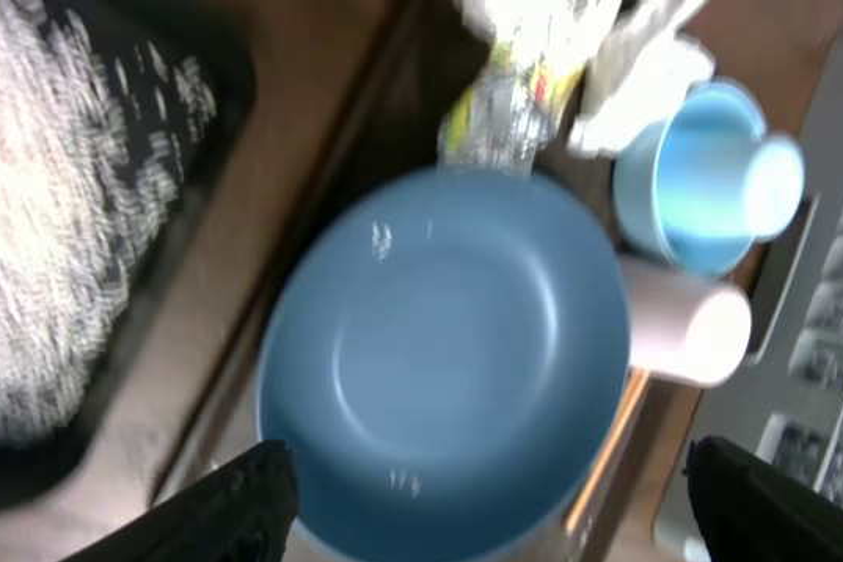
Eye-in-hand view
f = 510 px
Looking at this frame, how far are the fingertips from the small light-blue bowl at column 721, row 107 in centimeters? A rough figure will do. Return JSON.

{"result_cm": 31}

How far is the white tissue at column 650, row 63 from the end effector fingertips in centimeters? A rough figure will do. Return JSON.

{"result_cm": 25}

